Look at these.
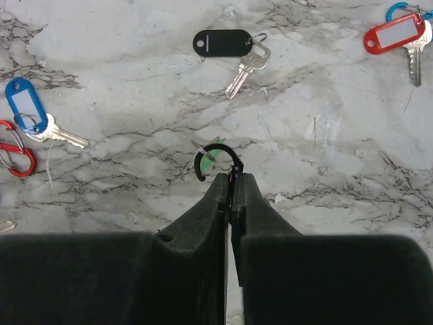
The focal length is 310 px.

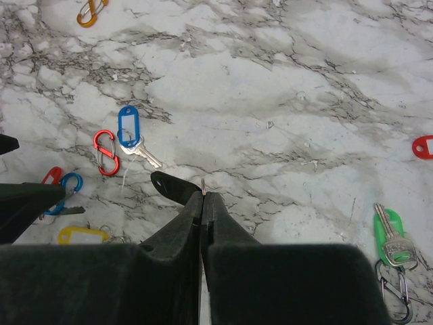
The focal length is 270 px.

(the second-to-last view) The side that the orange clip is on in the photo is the left.
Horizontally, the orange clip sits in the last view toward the left.
